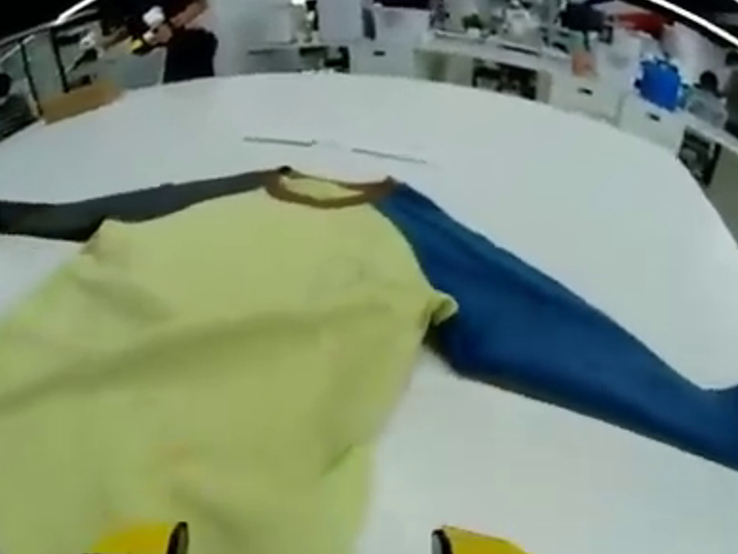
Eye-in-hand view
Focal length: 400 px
Estimate the distance from the camera to the spot at pixel (474, 358). Tell me briefly.

Close to 219mm.

Going by depth from the camera, is the blue sleeve seen at (586, 356) the nearer one relative to the white table seen at (567, 499)?

no

Estimate depth: the spot at pixel (303, 395). Tell me briefly.

Roughly 201mm from the viewpoint.

Depth to the spot at pixel (14, 273), please. Tell me briefly.

Somewhere near 301mm.

Give me the range from the camera to the dark grey sleeve seen at (130, 204). Tell me briefly.

392mm from the camera.

Between the spot at pixel (349, 79) and the brown collar seen at (330, 191), which is at greater depth? Answer in a sentence.

The spot at pixel (349, 79) sits farther back.

depth of the spot at pixel (316, 385)
Answer in a sentence.

That's 206mm.

For this photo, is the spot at pixel (499, 39) or the spot at pixel (562, 90) closer to the camera? Tell me briefly.

The spot at pixel (562, 90), I think.

